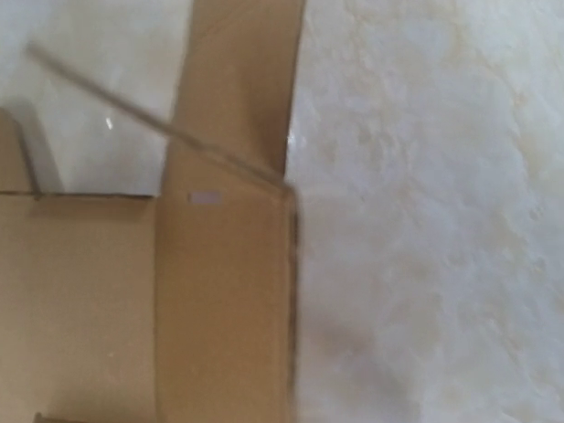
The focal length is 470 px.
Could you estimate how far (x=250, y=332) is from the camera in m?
0.209

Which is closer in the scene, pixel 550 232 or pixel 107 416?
pixel 107 416

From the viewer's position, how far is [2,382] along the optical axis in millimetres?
200

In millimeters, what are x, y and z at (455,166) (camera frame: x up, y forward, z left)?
(23, 230, -89)

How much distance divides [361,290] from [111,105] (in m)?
0.153

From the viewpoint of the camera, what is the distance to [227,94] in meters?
0.220

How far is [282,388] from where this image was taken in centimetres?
21.5

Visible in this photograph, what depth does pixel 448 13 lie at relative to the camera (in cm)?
23.3

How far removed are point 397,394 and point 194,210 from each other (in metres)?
0.136

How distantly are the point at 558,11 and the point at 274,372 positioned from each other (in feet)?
0.836

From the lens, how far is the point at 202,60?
222mm

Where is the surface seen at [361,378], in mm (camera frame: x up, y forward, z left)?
(-83, 223, -40)

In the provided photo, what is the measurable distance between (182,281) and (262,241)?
0.041 metres

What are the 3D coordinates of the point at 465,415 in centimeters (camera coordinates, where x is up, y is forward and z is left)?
(-10.8, 22.6, -9.8)

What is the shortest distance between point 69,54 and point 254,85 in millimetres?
98

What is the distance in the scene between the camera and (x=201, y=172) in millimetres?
216

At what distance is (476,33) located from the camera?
23.3 centimetres

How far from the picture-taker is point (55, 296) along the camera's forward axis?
0.667 ft

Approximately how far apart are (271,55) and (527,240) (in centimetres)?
16.5

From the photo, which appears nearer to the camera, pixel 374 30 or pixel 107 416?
pixel 107 416

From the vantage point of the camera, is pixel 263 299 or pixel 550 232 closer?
pixel 263 299
